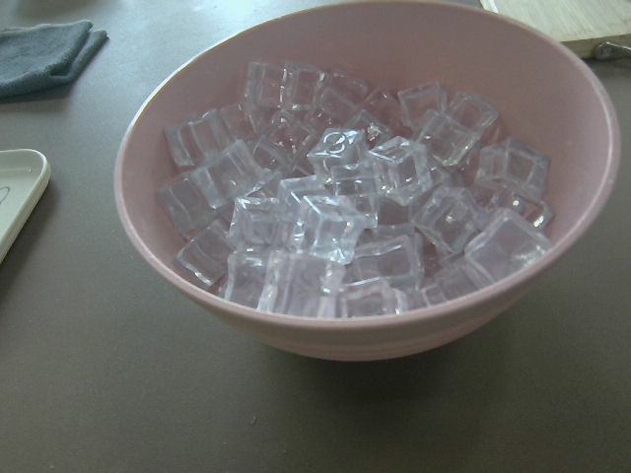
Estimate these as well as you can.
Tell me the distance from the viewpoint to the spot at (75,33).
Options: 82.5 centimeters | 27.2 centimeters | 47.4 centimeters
47.4 centimeters
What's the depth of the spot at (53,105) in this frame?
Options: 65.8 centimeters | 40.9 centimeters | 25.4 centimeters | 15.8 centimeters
40.9 centimeters
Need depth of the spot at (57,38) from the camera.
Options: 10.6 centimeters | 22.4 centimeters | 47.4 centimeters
47.4 centimeters
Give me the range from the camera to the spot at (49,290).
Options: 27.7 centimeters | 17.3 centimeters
27.7 centimeters
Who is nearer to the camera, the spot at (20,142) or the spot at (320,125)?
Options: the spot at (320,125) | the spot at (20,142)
the spot at (320,125)
